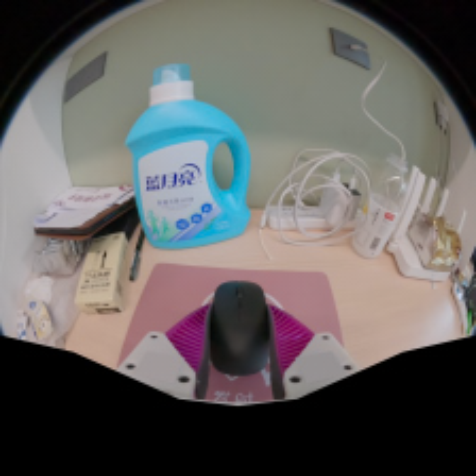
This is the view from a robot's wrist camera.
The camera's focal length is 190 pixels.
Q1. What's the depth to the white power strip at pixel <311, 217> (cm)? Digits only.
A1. 32.3

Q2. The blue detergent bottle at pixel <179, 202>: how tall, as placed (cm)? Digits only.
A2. 24.1

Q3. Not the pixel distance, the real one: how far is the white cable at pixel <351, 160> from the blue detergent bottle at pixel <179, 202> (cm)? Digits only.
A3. 32.9

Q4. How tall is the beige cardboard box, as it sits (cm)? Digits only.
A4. 3.3

